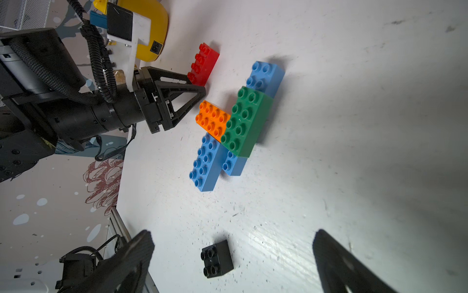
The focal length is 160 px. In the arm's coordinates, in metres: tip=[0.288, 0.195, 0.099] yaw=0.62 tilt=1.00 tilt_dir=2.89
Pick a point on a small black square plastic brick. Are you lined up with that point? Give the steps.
Small black square plastic brick: at (215, 253)
Where the gripper would land if lowered straight down: (299, 219)
Offset right in the image: about -0.100 m
Offset up in the image: about -0.047 m
Image right, in the arm's axes = (cos(yaw), sin(yaw)) = (cos(0.62), sin(0.62)) = (0.814, 0.581)
Image up, in the arm's axes = (-sin(yaw), cos(yaw)) = (-0.581, 0.814)
Move = offset right * image right + offset up * image up = -0.100 * (0.814, 0.581) + (-0.047) * (-0.581, 0.814) = (-0.054, -0.096) m
Goal = tip + move = (0.288, 0.195) + (-0.054, -0.096) = (0.234, 0.099) m
Distance to move = sqrt((-0.054)^2 + (-0.096)^2) = 0.110 m
Lined up (within 0.02 m)? 0.110 >= 0.02, so no
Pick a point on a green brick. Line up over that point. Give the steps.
Green brick: at (251, 109)
Where the gripper would land if lowered straight down: (299, 219)
Offset right in the image: about -0.022 m
Offset up in the image: about 0.097 m
Image right, in the arm's axes = (cos(yaw), sin(yaw)) = (cos(0.62), sin(0.62)) = (0.814, 0.581)
Image up, in the arm's axes = (-sin(yaw), cos(yaw)) = (-0.581, 0.814)
Move = offset right * image right + offset up * image up = -0.022 * (0.814, 0.581) + 0.097 * (-0.581, 0.814) = (-0.074, 0.066) m
Goal = tip + move = (0.288, 0.195) + (-0.074, 0.066) = (0.214, 0.261) m
Distance to move = sqrt((-0.074)^2 + 0.066^2) = 0.099 m
Lined up before the move (within 0.02 m)? 0.099 >= 0.02, so no
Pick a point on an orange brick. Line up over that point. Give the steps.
Orange brick: at (212, 118)
Where the gripper would land if lowered straight down: (299, 219)
Offset right in the image: about -0.083 m
Offset up in the image: about 0.104 m
Image right, in the arm's axes = (cos(yaw), sin(yaw)) = (cos(0.62), sin(0.62)) = (0.814, 0.581)
Image up, in the arm's axes = (-sin(yaw), cos(yaw)) = (-0.581, 0.814)
Move = offset right * image right + offset up * image up = -0.083 * (0.814, 0.581) + 0.104 * (-0.581, 0.814) = (-0.128, 0.036) m
Goal = tip + move = (0.288, 0.195) + (-0.128, 0.036) = (0.160, 0.231) m
Distance to move = sqrt((-0.128)^2 + 0.036^2) = 0.133 m
Lined up before the move (within 0.02 m)? 0.133 >= 0.02, so no
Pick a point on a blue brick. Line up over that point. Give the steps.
Blue brick: at (212, 153)
Where the gripper would land if lowered straight down: (299, 219)
Offset right in the image: about -0.084 m
Offset up in the image: about 0.063 m
Image right, in the arm's axes = (cos(yaw), sin(yaw)) = (cos(0.62), sin(0.62)) = (0.814, 0.581)
Image up, in the arm's axes = (-sin(yaw), cos(yaw)) = (-0.581, 0.814)
Move = offset right * image right + offset up * image up = -0.084 * (0.814, 0.581) + 0.063 * (-0.581, 0.814) = (-0.105, 0.002) m
Goal = tip + move = (0.288, 0.195) + (-0.105, 0.002) = (0.183, 0.197) m
Distance to move = sqrt((-0.105)^2 + 0.002^2) = 0.105 m
Lined up before the move (within 0.02 m)? 0.105 >= 0.02, so no
